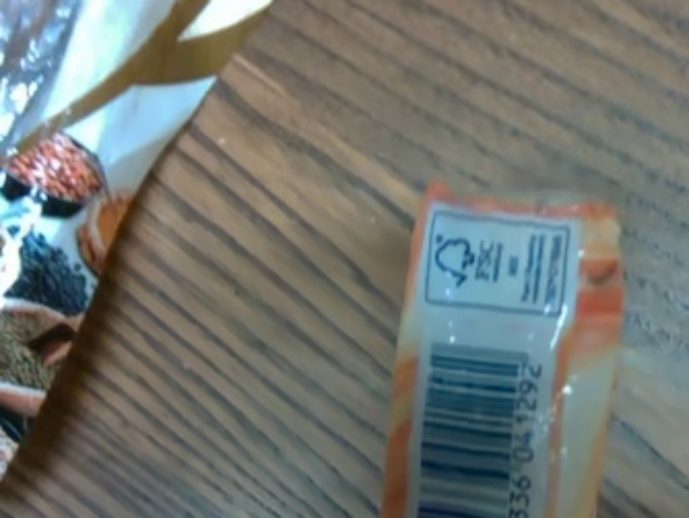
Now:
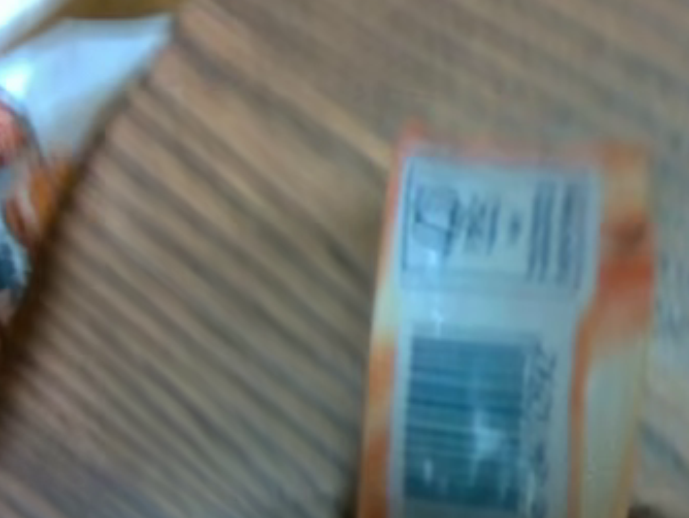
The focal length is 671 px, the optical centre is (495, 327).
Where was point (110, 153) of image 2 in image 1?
[160, 192]
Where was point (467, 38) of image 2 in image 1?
[469, 91]
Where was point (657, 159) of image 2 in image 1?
[634, 194]
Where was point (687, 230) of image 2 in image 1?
[661, 255]
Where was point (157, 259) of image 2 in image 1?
[203, 283]
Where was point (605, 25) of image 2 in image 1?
[588, 79]
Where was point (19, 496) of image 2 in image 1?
[85, 489]
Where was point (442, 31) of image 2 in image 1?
[447, 86]
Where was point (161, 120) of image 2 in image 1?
[206, 164]
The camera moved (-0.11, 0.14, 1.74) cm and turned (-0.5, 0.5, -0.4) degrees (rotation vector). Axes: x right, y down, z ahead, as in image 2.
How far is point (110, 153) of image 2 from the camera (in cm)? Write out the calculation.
Same point in image 1: (160, 192)
Lens distortion: small
Corrected for the turn = (160, 192) rotated by (0.5, -0.5, 0.4) degrees = (153, 183)
Disparity in x = 153 - 110 = 43 px
Pixels from centre = 153 - 495 = -342 px
Depth = (focal length × move right - pixels from centre × move ahead) / disparity = (671 × (-0.11) - (-342) × 1.74) / 43 = (-73.81 - (-595.08)) / 43 = 521.27 / 43 = 12.1 cm
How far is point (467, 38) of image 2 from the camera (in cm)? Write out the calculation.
Same point in image 1: (469, 91)
Lens distortion: small
Corrected for the turn = (469, 91) rotated by (0.5, -0.5, 0.4) degrees = (465, 84)
Disparity in y = 84 - 38 = 46 px
Pixels from centre = 84 - 327 = -243 px
Depth = (focal length × move down - pixels from centre × move ahead) / disparity = (671 × 0.14 - (-243) × 1.74) / 46 = (93.94 - (-422.82)) / 46 = 516.76 / 46 = 11.2 cm
